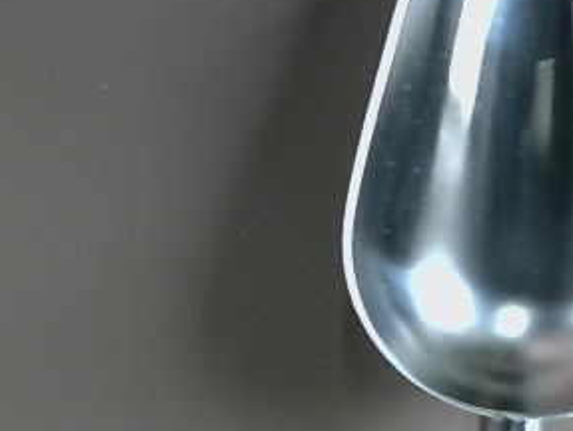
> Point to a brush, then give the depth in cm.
This image doesn't seem to have a brush in it.
> Would the surface at <324, 392> be more than 14 cm from the camera in this shot? (Y/N)
Y.
> Tell me how far into the scene the surface at <178, 22> sits, measured from the camera. No need to be exact. Answer in a sentence.
The distance from the camera to the surface at <178, 22> comes out to 29 cm.
> Where along the depth axis is the steel scoop at <532, 186>, counting from the camera? No need to be exact. Answer in a sentence.
Along the camera's viewing axis, the steel scoop at <532, 186> is 26 cm out.
